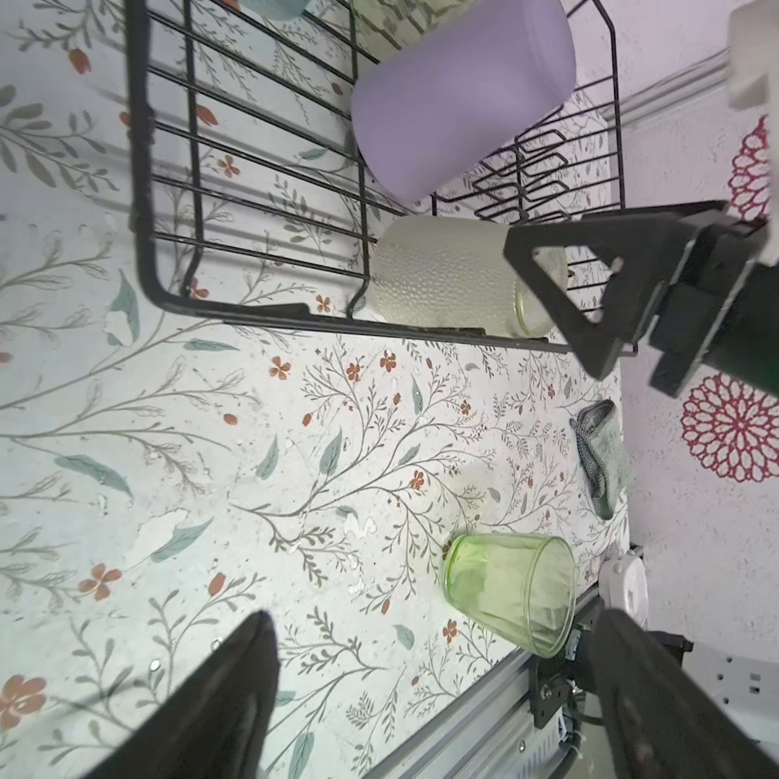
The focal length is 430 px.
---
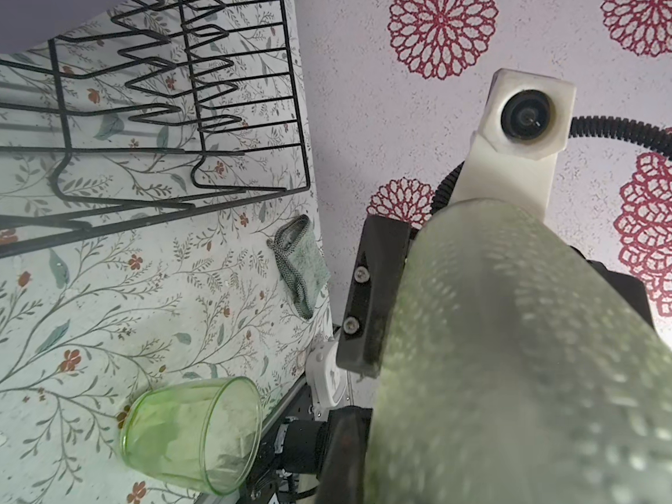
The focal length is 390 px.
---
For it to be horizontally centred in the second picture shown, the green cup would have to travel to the right.
